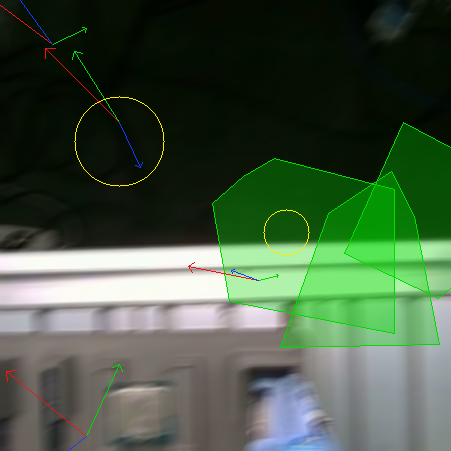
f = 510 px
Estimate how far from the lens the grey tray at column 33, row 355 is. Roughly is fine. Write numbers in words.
Thirty-one centimetres
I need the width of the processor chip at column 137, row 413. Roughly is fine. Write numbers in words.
Four centimetres
